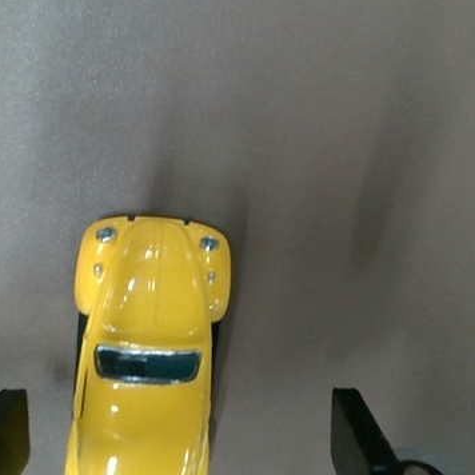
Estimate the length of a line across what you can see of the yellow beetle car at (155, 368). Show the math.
Physical span ≈ 4.0 cm
Edges: (77, 364), (211, 372)
Span in the image = √((211 − 77)² + (372 − 364)²) = 134 px
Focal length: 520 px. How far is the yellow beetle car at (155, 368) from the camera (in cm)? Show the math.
Depth = focal length × physical span / span in the image = 520 × 4.0 / 134 = 15.5 cm
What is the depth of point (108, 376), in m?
0.15
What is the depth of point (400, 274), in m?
0.18
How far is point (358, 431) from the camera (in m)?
0.12
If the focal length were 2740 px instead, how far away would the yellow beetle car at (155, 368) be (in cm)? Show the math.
Depth = focal length × physical span / span in the image = 2740 × 4.0 / 134 = 81.8 cm
